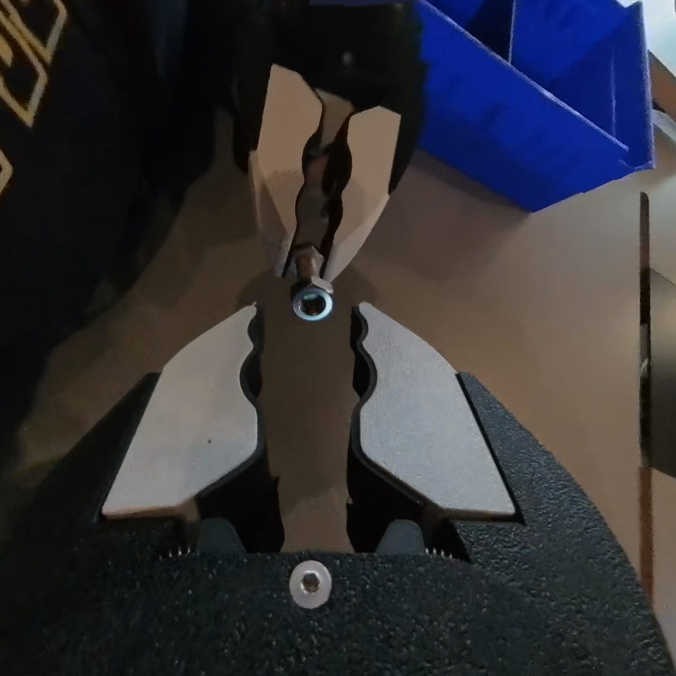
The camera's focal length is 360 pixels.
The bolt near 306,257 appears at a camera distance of 16.3 cm.
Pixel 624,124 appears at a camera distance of 35.5 cm.
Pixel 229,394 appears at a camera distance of 8.3 cm.
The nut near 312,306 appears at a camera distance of 14.7 cm.
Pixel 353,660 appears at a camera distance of 4.2 cm.
